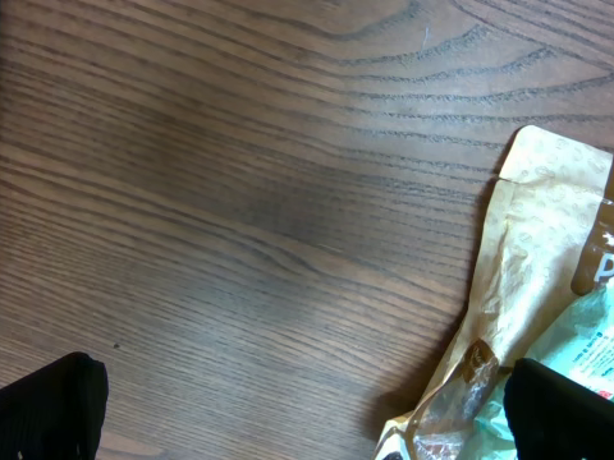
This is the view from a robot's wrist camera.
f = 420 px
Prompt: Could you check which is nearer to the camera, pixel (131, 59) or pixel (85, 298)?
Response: The closer one is pixel (131, 59).

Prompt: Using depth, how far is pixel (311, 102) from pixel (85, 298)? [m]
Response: 0.164 meters

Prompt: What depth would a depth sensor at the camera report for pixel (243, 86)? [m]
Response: Approximately 0.193 meters.

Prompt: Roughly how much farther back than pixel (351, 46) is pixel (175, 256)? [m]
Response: 0.033 meters farther.

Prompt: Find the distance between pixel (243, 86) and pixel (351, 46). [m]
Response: Looks like 0.052 meters.

